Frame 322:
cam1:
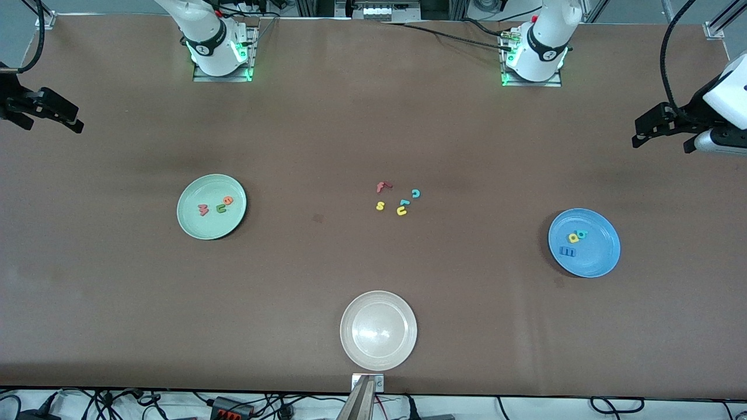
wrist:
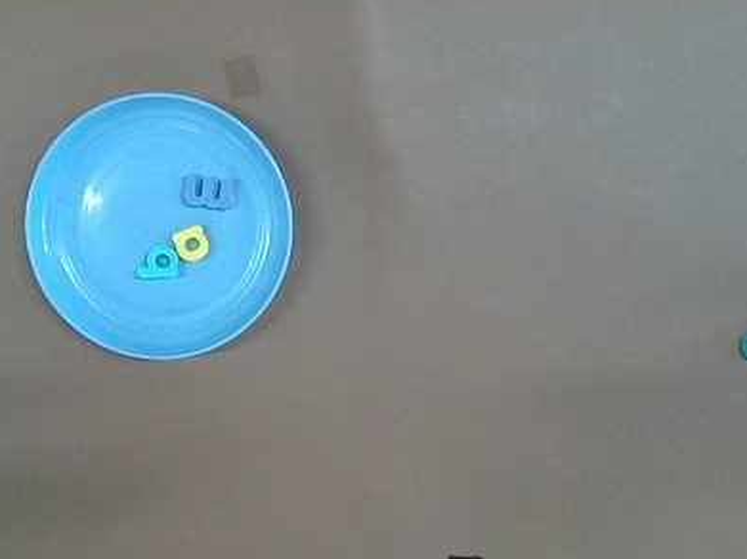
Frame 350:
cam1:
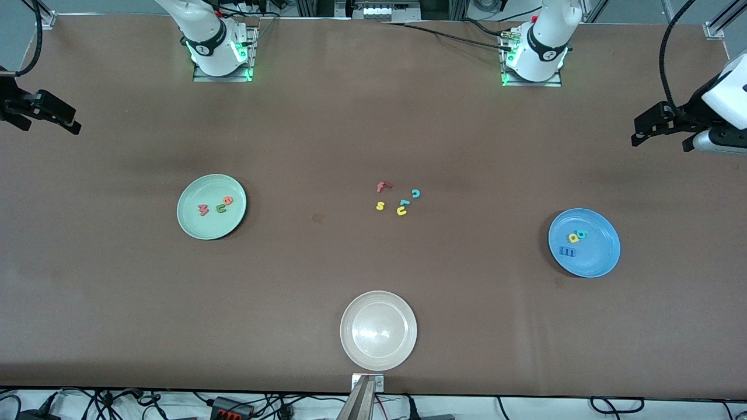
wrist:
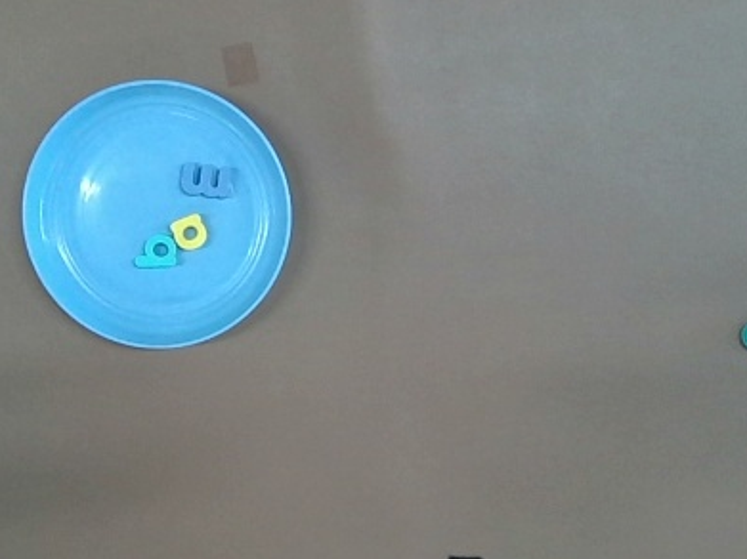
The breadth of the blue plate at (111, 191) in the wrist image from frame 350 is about 19.9 centimeters.
